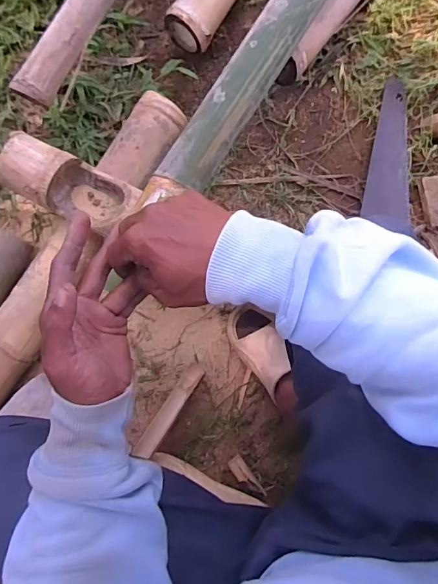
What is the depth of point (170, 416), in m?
0.70
